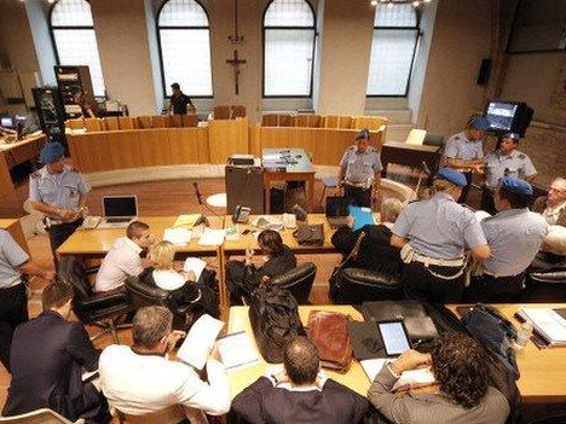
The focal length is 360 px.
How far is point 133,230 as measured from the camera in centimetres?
301

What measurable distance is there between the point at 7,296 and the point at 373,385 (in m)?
2.60

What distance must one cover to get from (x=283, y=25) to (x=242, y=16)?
130 centimetres

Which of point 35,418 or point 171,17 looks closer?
point 35,418

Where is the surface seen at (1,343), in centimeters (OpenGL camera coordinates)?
(-218, -102, -266)

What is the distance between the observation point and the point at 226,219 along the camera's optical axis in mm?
4133

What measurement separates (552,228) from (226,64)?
29.7 ft

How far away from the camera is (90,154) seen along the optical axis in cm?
708

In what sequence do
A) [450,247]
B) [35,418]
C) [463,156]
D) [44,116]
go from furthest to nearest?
[44,116] → [463,156] → [450,247] → [35,418]

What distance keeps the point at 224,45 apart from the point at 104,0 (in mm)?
3090

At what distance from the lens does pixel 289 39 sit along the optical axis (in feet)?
34.3

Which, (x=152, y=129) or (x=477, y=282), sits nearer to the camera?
(x=477, y=282)

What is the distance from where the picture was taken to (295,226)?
3.93 m

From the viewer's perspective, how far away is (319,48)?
9.52 m

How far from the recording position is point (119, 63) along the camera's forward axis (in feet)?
30.1

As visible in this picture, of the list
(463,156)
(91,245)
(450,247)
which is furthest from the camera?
(463,156)

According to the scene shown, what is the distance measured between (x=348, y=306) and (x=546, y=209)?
103 inches

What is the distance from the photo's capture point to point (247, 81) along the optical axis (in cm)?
1031

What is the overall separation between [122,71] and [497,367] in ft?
33.5

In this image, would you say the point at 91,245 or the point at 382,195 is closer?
the point at 91,245

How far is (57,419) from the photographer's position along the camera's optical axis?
5.70 feet

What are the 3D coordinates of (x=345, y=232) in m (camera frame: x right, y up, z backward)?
(0.59, -0.20, -3.46)

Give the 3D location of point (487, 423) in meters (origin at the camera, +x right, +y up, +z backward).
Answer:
(0.88, -0.91, -1.57)
